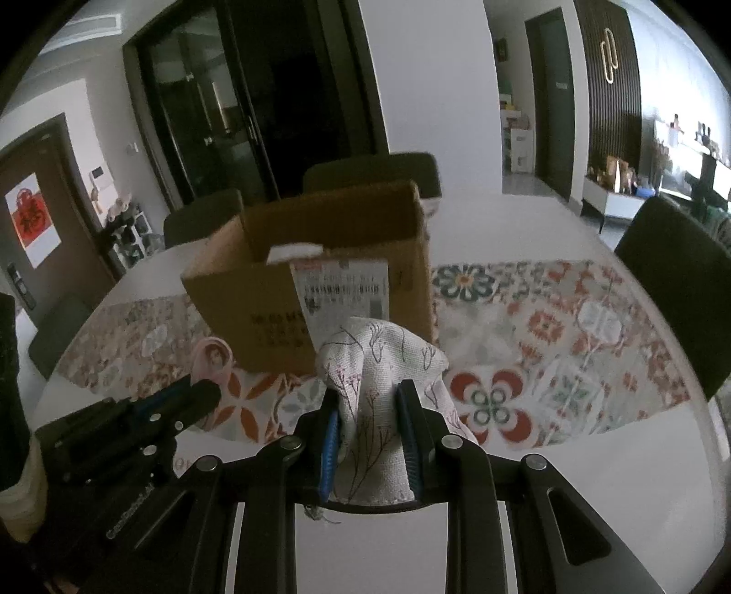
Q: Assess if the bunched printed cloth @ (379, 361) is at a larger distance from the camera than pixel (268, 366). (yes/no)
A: no
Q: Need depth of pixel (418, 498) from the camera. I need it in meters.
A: 0.067
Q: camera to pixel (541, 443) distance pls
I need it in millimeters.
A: 203
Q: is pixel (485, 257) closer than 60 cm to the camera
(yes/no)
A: yes
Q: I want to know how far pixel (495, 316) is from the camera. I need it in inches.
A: 12.9
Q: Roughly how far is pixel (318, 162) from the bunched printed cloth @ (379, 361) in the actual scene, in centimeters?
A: 168.1
